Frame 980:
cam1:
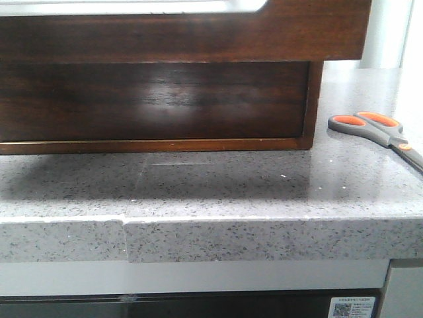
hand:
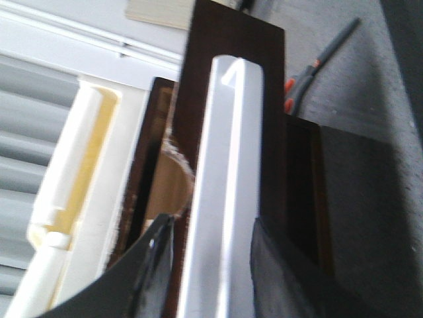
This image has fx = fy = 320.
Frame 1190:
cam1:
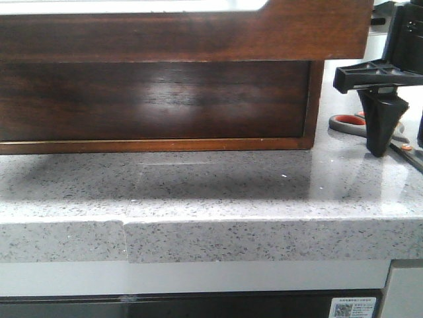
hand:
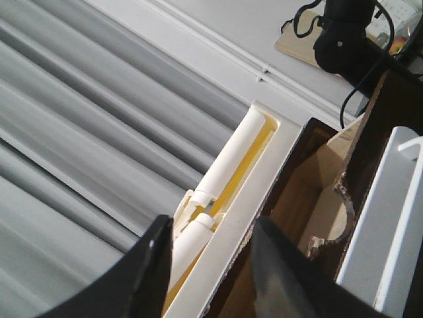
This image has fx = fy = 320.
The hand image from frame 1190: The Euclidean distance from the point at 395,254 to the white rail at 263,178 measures 8 in.
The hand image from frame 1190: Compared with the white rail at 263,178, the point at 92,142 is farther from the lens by 20 in.
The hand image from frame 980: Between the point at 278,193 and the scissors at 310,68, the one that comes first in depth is the point at 278,193.
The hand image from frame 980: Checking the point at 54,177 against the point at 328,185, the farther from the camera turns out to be the point at 328,185.
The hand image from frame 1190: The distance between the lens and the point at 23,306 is 28 in.
